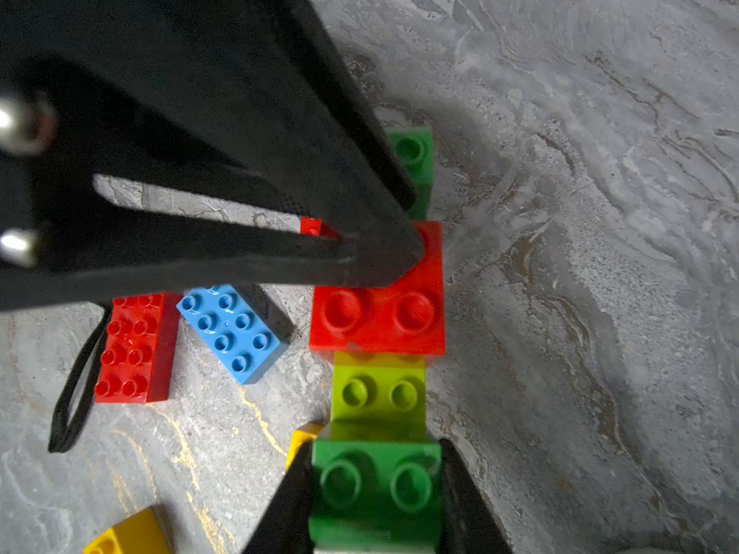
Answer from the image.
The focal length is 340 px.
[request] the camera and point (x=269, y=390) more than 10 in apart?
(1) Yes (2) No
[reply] 2
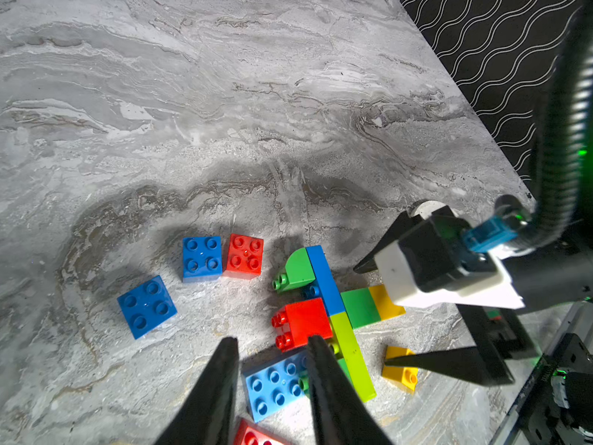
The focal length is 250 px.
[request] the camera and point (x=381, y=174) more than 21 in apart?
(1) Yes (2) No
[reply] 2
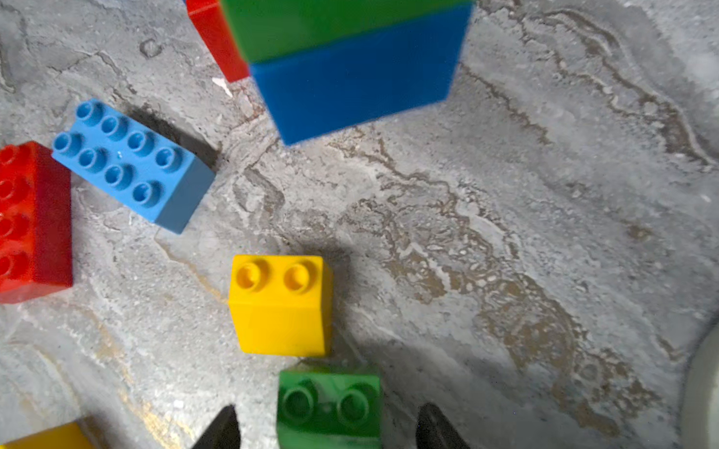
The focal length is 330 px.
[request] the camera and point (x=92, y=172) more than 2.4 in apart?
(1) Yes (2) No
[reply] 1
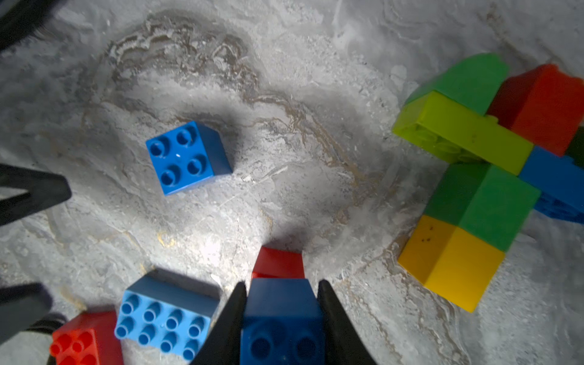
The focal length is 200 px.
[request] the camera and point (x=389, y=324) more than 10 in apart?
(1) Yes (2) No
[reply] 2
